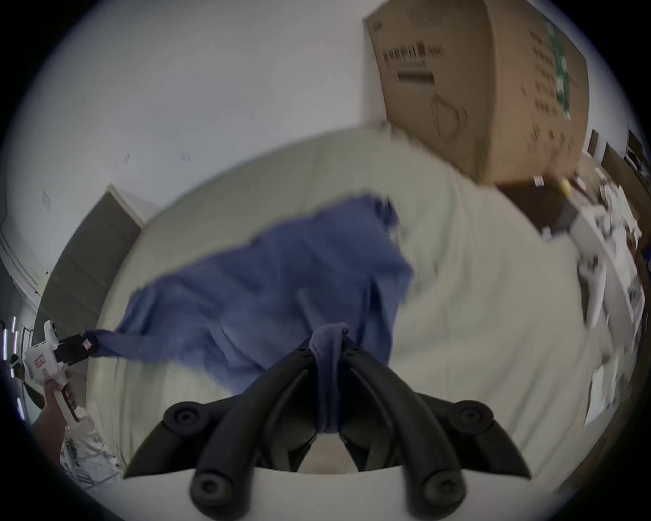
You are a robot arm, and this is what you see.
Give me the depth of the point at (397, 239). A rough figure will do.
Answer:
Looks like 262 millimetres.
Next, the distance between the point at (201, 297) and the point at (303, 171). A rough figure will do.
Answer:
Somewhere around 387 millimetres.
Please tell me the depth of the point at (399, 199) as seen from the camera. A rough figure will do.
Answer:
About 314 millimetres.
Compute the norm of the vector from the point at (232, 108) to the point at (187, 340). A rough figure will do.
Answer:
It comes to 815 millimetres.
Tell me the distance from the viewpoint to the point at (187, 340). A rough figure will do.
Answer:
Close to 226 millimetres.
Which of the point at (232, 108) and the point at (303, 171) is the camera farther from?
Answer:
The point at (232, 108) is the farther one.
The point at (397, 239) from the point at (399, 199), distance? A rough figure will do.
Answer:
That's roughly 97 millimetres.
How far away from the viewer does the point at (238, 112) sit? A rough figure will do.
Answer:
It's roughly 573 millimetres from the lens.
